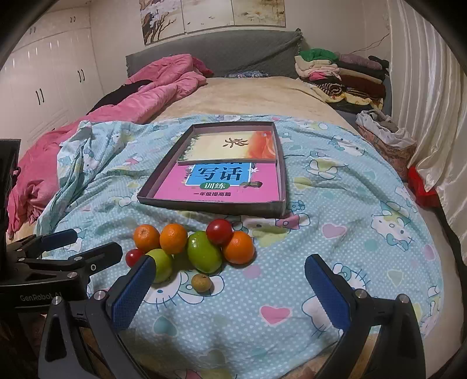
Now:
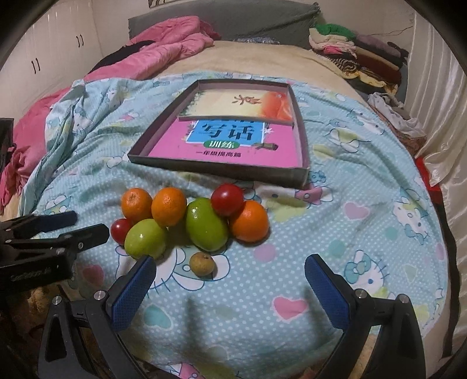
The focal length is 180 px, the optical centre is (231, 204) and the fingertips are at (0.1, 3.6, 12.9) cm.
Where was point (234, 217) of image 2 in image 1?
[225, 245]
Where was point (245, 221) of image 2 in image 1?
[234, 247]
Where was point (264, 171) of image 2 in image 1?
[249, 206]
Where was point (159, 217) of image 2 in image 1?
[166, 247]
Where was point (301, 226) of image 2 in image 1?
[282, 248]
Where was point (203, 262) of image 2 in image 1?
[202, 280]
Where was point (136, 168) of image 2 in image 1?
[145, 207]
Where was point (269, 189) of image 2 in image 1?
[254, 220]
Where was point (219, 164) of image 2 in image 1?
[213, 204]
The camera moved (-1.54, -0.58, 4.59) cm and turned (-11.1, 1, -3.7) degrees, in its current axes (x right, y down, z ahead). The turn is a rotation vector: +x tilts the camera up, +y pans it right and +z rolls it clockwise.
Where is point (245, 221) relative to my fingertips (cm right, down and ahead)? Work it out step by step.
In image 1: (234, 247)
Lens distortion: small
Without the rotation = (234, 247) rotated by (11.1, -1, 3.7) degrees = (229, 211)
Shift in x = 229 - 245 = -16 px
Pixels from centre = 229 - 231 = -2 px
Depth = (focal length × move right - pixels from centre × move ahead) / shift = (180 × (-1.54) - (-2) × 4.59) / (-16) = (-277.2 - (-9.18)) / (-16) = -268.02 / (-16) = 16.8 cm
Right of the camera = (x - centre x) × depth / focal length = (245 - 231) × 16.8 / 180 = 1.3 cm
Down from the camera = (y - centre y) × depth / focal length = (221 - 204) × 16.8 / 180 = 1.6 cm
From the fingertips = (right, down, depth) - fingertips = (1.3, 1.6, 16.8) - (0.1, 3.6, 12.9) = (1.2, -2.0, 3.9) cm
Between the fingers? no
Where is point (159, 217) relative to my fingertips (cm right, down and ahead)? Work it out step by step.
In image 1: (166, 247)
Lens distortion: too large to triangulate
Estimated depth ≈ 16.0 cm
Right of the camera ≈ -6.9 cm
Down from the camera ≈ 1.3 cm
From the fingertips = (right, down, depth) - fingertips = (-6.9, 1.3, 16.0) - (0.1, 3.6, 12.9) = (-7.0, -2.3, 3.1) cm
Between the fingers? no
